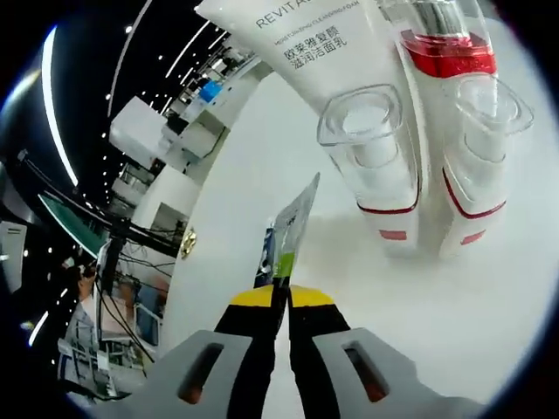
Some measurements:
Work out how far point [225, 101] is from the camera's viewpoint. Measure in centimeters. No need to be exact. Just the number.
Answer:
228
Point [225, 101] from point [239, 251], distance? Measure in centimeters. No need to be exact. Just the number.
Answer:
268
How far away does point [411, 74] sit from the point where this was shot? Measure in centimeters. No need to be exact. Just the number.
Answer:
19
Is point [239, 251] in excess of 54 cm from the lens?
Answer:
no
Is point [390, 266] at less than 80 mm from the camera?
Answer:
no
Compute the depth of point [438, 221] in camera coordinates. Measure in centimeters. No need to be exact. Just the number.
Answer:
11
